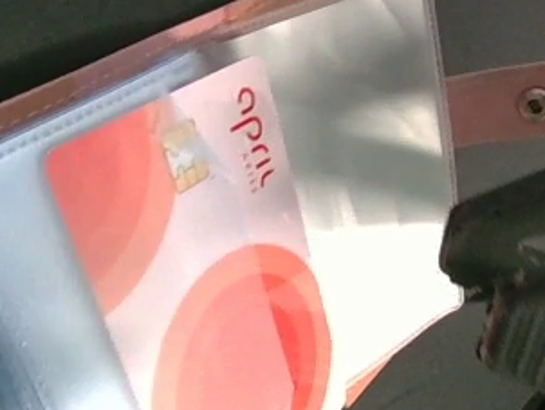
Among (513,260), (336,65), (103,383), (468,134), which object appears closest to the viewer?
(103,383)

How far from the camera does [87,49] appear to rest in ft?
0.416

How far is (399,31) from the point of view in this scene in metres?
0.183

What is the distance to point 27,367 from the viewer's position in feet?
0.346

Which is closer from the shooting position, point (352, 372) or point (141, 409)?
point (141, 409)

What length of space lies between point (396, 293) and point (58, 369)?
0.106 meters

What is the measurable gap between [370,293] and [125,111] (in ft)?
0.293

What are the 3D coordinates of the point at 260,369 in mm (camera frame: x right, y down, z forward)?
(-2, 34, 146)

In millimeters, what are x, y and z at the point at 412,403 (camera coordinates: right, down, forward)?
(44, 63, 220)

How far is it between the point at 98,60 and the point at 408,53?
3.50 inches

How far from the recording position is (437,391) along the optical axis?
0.769 ft

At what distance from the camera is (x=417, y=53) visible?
188 mm

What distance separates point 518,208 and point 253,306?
5.5 cm

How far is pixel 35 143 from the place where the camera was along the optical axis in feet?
0.345

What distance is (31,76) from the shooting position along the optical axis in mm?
118

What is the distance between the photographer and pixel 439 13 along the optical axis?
0.736ft

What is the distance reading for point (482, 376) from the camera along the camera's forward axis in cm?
26.1

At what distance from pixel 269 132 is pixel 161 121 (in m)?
0.031

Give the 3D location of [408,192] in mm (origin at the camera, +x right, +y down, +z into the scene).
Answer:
(37, -3, 193)

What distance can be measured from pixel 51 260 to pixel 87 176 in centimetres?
1.5

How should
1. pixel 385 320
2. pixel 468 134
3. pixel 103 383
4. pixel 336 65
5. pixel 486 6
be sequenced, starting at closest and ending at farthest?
pixel 103 383 < pixel 336 65 < pixel 385 320 < pixel 468 134 < pixel 486 6

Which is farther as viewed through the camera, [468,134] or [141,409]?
[468,134]

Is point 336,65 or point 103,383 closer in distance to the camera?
point 103,383
